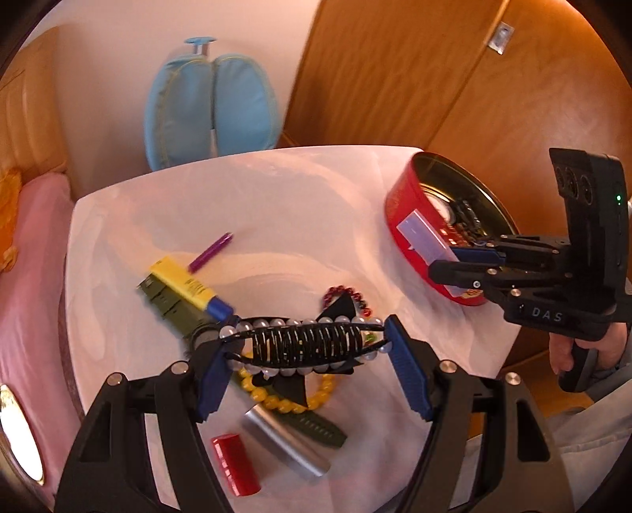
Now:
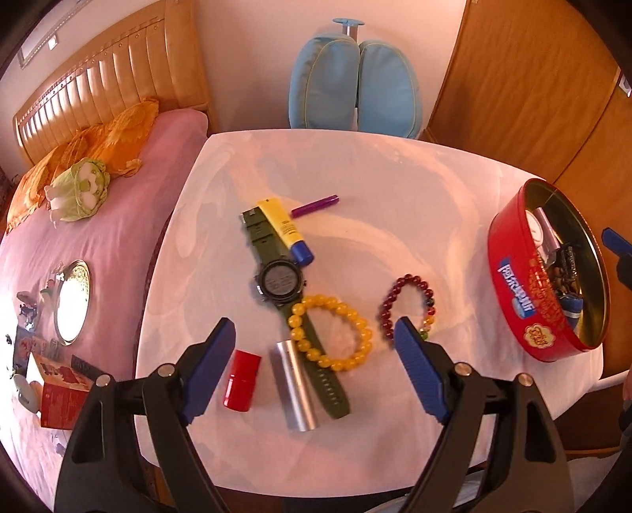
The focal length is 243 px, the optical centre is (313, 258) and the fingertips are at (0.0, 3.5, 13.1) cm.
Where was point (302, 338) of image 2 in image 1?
[266, 396]
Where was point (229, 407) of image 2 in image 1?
[243, 495]
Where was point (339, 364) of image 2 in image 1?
[313, 401]
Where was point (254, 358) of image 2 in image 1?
[234, 439]
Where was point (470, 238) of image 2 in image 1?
[370, 227]
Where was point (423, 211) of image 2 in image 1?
[317, 218]
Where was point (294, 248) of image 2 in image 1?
[209, 308]
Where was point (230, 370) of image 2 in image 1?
[219, 461]
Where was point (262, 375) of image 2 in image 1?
[249, 449]
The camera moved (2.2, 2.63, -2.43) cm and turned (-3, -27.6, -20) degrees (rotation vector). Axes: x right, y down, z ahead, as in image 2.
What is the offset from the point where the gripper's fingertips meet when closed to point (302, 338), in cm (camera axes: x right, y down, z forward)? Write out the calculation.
Match in image 1: (266, 396)
Lens distortion: too large to triangulate
Depth ≈ 20.7 cm
Right of the camera ≈ -1.0 cm
Down from the camera ≈ 7.1 cm
Offset = (right, down, depth) - fingertips = (-1.0, 7.1, 20.7) - (0.0, 3.5, 13.1) = (-1.0, 3.6, 7.6) cm
Between the fingers? no
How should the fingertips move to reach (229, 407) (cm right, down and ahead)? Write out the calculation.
Match in image 1: (243, 495)
Lens distortion: too large to triangulate
Depth ≈ 16.6 cm
Right of the camera ≈ -7.0 cm
Down from the camera ≈ 12.5 cm
Offset = (right, down, depth) - fingertips = (-7.0, 12.5, 16.6) - (0.0, 3.5, 13.1) = (-7.0, 9.0, 3.5) cm
Between the fingers? no
